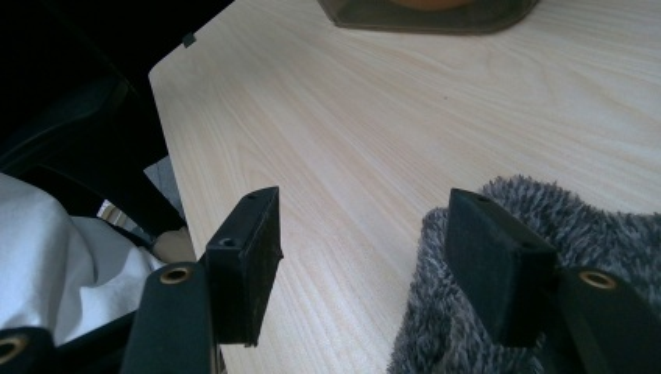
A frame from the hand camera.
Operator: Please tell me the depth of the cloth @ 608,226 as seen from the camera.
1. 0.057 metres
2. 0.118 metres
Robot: 2. 0.118 metres
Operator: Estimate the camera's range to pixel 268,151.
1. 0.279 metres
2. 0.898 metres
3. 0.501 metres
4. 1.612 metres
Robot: 1. 0.279 metres
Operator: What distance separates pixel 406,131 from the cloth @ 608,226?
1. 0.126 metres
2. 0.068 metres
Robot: 1. 0.126 metres
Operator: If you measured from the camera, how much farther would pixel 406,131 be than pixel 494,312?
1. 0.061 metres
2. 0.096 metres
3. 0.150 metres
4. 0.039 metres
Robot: 3. 0.150 metres
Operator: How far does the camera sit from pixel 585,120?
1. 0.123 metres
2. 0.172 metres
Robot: 2. 0.172 metres
